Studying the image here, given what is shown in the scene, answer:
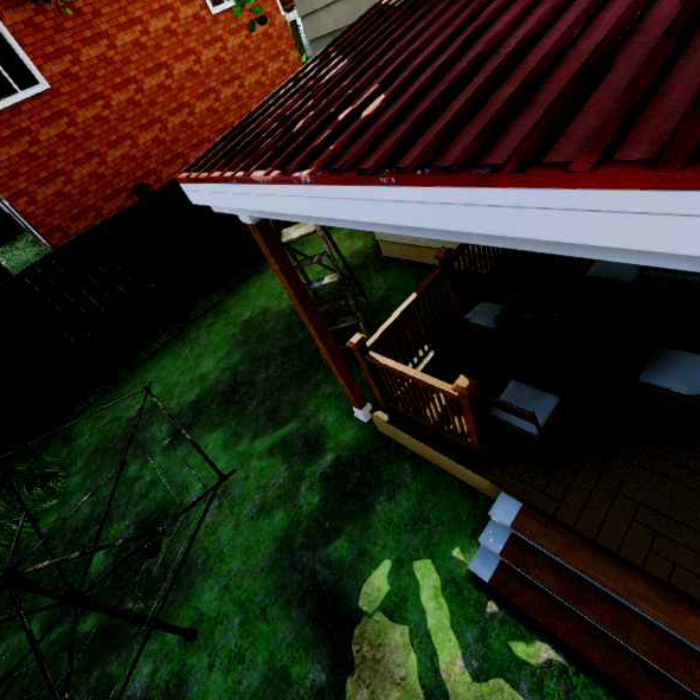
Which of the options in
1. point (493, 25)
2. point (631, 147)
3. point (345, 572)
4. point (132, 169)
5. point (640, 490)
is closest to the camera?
point (631, 147)

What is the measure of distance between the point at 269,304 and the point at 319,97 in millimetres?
5350

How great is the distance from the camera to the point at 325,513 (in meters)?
4.00

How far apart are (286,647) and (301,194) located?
3625 millimetres

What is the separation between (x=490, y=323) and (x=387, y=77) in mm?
2482

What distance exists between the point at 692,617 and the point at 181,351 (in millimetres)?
7544

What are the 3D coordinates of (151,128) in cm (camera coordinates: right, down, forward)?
(-567, -631, 1087)

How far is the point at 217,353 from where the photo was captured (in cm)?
686

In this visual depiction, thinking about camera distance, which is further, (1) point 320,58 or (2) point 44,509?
(2) point 44,509

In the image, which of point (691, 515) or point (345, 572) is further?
point (345, 572)

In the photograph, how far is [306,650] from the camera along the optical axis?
3.20m

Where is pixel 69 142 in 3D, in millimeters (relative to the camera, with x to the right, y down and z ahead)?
(-7184, -5309, 9797)

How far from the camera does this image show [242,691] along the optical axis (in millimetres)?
3171

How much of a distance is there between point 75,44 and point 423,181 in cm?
1270

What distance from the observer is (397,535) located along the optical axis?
3.58 meters

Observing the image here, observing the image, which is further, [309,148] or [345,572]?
[345,572]

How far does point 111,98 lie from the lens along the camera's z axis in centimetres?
1010

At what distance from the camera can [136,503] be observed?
5036 millimetres

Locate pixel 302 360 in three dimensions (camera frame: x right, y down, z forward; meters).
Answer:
(-0.73, 0.16, 5.87)

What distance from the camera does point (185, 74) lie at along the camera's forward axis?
11031mm

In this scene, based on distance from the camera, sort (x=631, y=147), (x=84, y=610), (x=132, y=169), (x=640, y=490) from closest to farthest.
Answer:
(x=631, y=147), (x=640, y=490), (x=84, y=610), (x=132, y=169)

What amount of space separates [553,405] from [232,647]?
3.51 metres

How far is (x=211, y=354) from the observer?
6.91 metres
